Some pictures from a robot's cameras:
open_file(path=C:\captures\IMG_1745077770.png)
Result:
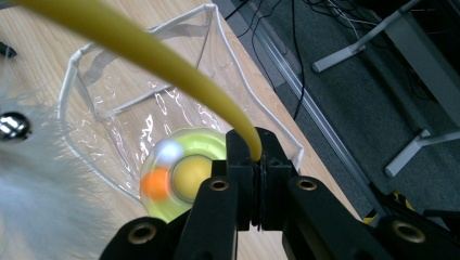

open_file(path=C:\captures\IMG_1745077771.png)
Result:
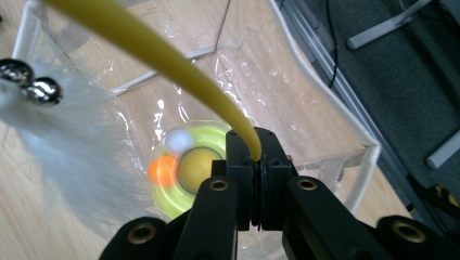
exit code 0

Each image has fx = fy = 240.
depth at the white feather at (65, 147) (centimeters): 32.4
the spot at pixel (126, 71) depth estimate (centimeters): 36.5
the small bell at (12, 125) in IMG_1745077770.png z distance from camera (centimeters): 36.3
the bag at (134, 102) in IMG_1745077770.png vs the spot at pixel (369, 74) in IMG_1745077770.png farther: spot at pixel (369, 74) in IMG_1745077770.png
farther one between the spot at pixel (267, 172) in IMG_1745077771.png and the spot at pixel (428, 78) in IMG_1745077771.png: spot at pixel (428, 78) in IMG_1745077771.png
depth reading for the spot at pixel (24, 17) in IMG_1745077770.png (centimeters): 43.0
